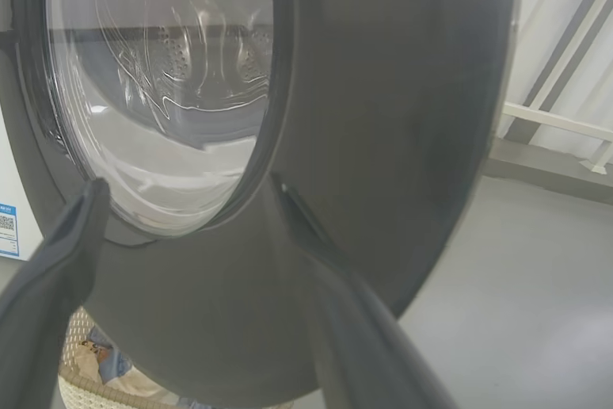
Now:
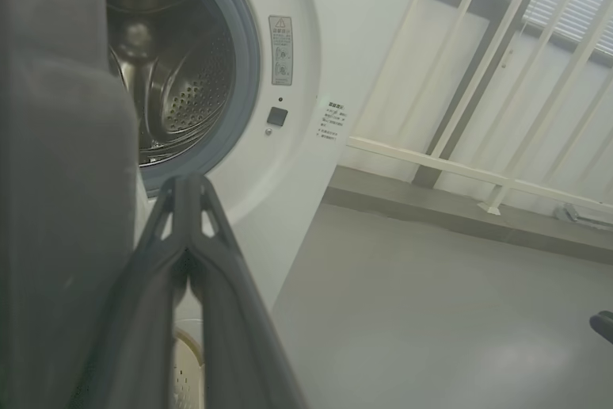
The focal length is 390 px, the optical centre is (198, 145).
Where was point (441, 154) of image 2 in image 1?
[541, 105]
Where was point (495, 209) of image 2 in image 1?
[601, 168]
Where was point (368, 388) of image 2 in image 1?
[450, 340]
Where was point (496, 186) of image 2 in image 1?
[604, 142]
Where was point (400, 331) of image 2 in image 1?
[486, 288]
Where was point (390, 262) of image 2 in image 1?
[477, 219]
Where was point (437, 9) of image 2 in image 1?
out of view
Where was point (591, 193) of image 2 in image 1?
out of view
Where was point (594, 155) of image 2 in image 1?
out of view
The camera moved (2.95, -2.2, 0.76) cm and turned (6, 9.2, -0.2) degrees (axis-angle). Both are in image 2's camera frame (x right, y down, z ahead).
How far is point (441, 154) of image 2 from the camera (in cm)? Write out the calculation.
In image 1: (541, 105)
Lens distortion: too large to triangulate
Depth by eye: about 162.1 cm
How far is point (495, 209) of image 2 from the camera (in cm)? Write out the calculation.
In image 1: (601, 168)
Lens distortion: too large to triangulate
Depth by eye: about 166.4 cm
